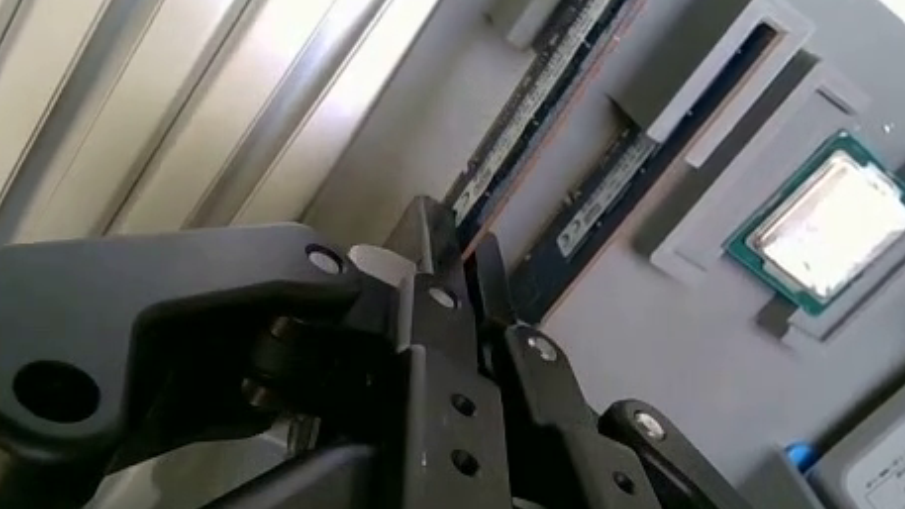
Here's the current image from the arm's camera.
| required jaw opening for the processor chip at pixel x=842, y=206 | 3.7cm |
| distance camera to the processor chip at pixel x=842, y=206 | 18.6cm |
